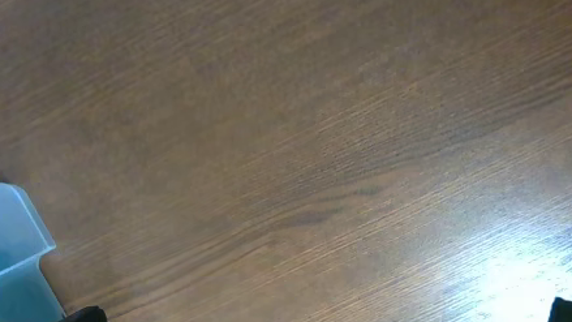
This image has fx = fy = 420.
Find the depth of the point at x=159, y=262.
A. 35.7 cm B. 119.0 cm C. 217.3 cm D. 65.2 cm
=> A
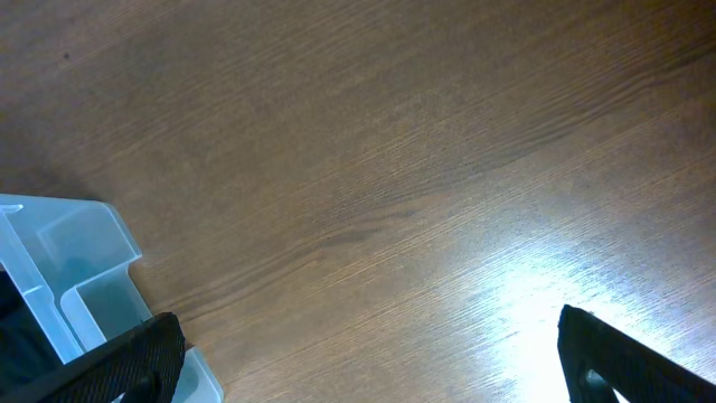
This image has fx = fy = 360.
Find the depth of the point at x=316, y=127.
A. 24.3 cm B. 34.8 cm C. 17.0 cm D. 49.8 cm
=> B
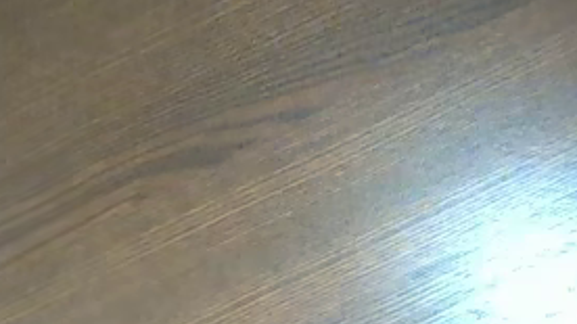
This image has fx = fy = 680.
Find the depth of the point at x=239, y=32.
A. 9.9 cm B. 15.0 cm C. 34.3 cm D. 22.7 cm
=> C
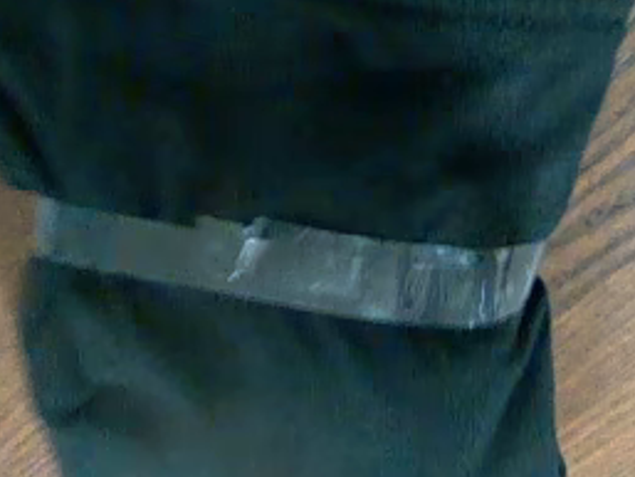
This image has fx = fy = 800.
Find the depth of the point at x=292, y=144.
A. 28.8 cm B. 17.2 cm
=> B
